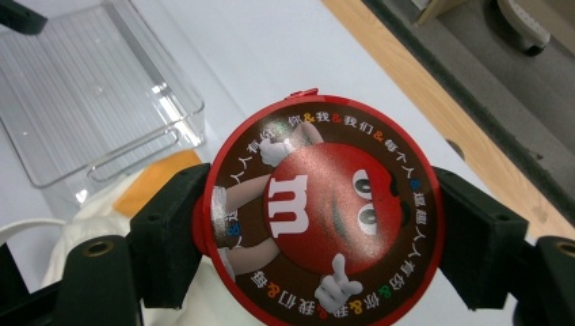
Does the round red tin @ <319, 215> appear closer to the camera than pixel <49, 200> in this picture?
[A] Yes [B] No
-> A
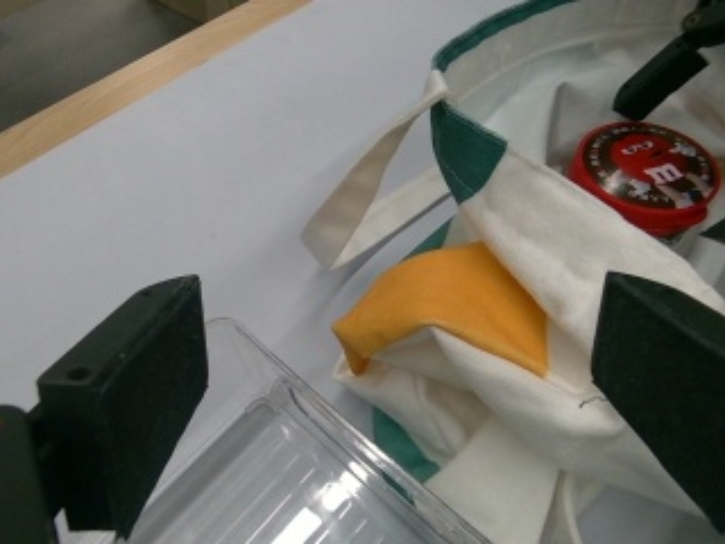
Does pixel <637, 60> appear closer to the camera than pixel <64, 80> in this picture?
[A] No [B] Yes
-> B
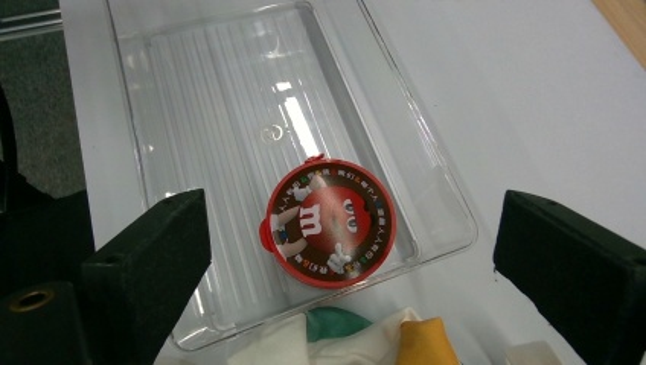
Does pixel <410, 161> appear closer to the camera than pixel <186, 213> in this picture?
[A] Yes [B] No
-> B
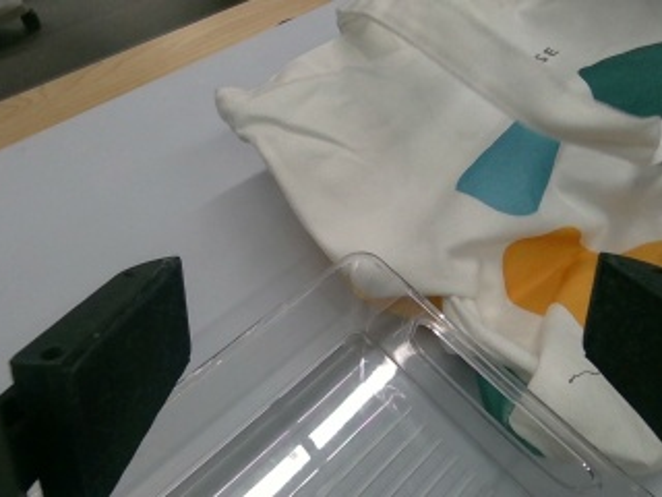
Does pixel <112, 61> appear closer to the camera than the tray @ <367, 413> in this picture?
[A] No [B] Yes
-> A
